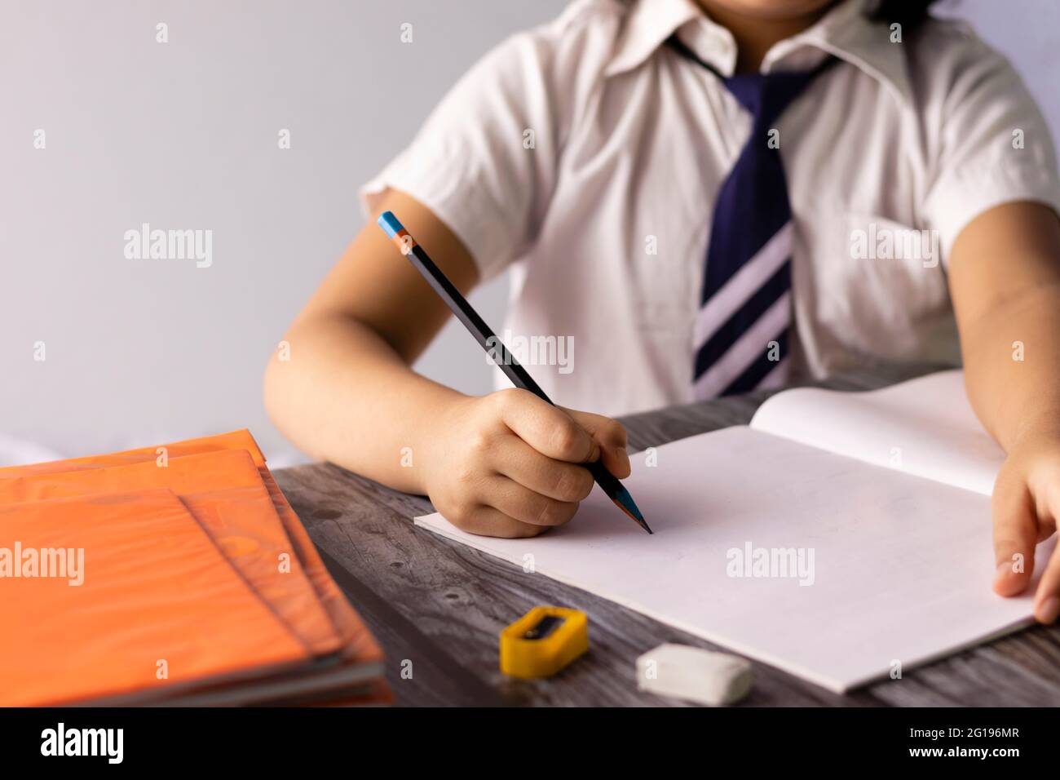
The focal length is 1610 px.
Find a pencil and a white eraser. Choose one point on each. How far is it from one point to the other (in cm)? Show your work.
Pencil: pixel (496, 348), depth ~ 64.9 cm
White eraser: pixel (695, 674), depth ~ 50.5 cm
Difference in the image plane ~ 12.4 cm
Depth difference = 64.9 - 50.5 = 14.4 cm
Straight-line distance = sqrt(difference in the image plane**2 + depth difference**2) = sqrt(12.4**2 + 14.4**2) = 19.0 cm
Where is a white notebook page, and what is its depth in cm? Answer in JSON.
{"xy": [770, 507], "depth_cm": 64.6}
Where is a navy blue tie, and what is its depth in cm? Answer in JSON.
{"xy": [748, 250], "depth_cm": 97.4}
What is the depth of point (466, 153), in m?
0.955
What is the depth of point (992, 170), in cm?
95.7
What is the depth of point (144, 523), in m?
0.591
